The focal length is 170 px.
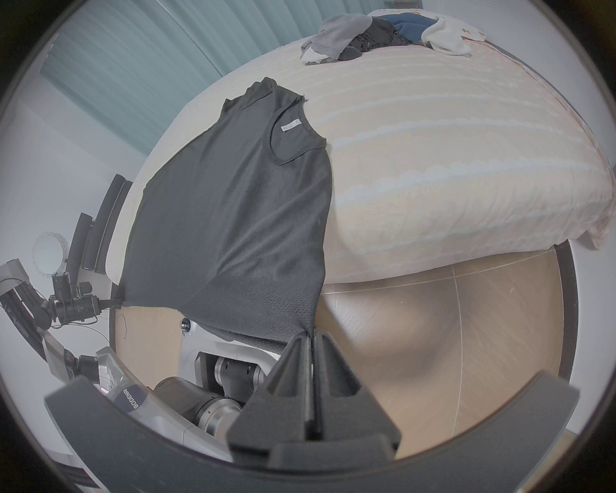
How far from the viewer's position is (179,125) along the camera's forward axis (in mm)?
629

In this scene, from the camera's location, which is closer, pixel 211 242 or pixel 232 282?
pixel 232 282

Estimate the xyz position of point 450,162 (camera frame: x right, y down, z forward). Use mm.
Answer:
(146, -85, 126)

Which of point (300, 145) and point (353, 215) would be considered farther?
point (300, 145)

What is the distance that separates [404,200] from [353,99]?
200mm

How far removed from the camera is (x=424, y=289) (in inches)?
17.45

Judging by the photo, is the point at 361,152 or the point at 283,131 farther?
the point at 283,131

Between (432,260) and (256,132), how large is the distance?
33.8 centimetres

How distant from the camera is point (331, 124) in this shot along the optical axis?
0.199 m

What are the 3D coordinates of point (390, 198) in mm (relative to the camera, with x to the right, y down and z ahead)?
(80, -46, 147)

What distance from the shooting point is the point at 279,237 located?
0.158 metres

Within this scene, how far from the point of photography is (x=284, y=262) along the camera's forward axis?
15.1 centimetres

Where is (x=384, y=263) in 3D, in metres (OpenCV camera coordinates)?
(0.105, 0.024, 0.215)

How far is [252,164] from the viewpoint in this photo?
206mm

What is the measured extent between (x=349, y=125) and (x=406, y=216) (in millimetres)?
142

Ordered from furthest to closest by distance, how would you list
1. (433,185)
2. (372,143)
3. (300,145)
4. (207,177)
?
1. (207,177)
2. (300,145)
3. (372,143)
4. (433,185)

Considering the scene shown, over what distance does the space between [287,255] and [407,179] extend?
0.137 m

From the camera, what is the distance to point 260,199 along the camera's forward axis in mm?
188

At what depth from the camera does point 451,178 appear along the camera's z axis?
125 millimetres

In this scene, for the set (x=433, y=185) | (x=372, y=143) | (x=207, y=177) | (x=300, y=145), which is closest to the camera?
(x=433, y=185)

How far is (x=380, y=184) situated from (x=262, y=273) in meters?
0.145

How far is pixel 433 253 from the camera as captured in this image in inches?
7.64

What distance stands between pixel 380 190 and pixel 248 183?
0.155 m
